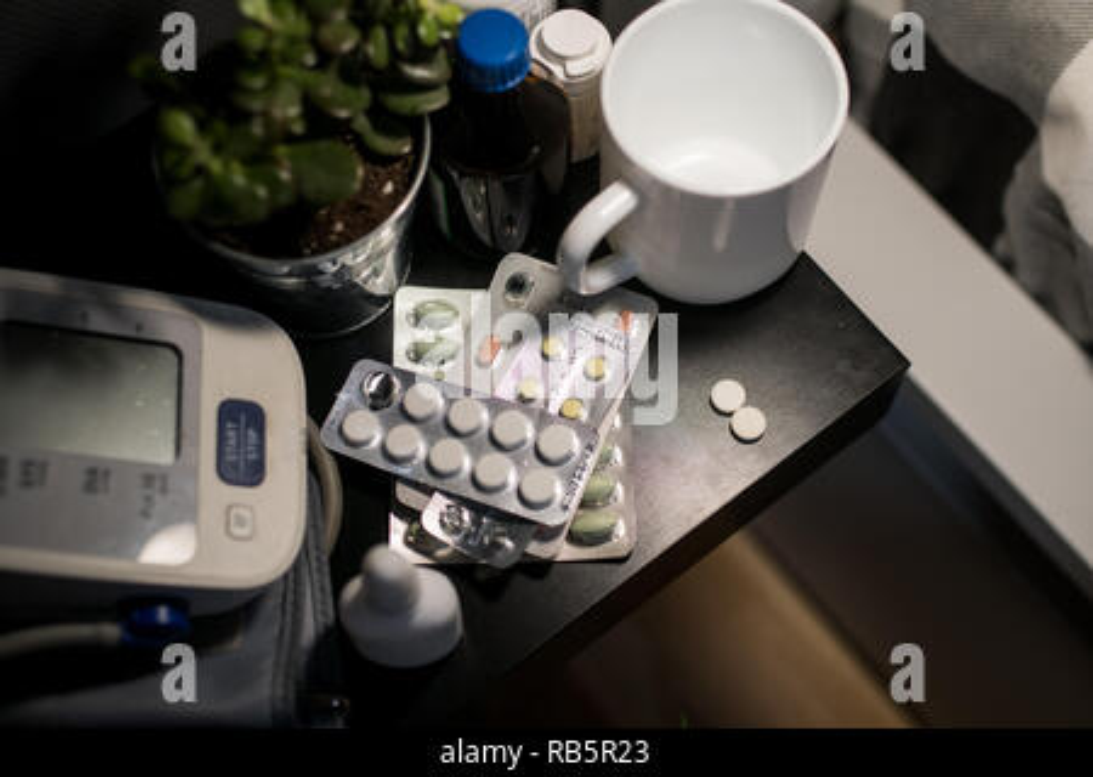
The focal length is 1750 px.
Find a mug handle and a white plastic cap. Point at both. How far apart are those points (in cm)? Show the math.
Mug handle: pixel (591, 236), depth ≈ 60.2 cm
White plastic cap: pixel (399, 610), depth ≈ 59.5 cm
Gap in the image plane ≈ 14.4 cm
Depth gap = 60.2 − 59.5 = 0.7 cm
Distance = √(gap in the image plane² + depth gap²) = √(14.4² + 0.7²) = 14.4 cm
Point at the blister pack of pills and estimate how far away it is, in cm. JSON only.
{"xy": [462, 443], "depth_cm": 62.6}
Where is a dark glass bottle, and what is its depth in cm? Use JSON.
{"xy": [496, 142], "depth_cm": 63.1}
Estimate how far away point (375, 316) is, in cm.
67.7
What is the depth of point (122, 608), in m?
0.569
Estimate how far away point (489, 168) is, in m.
0.634
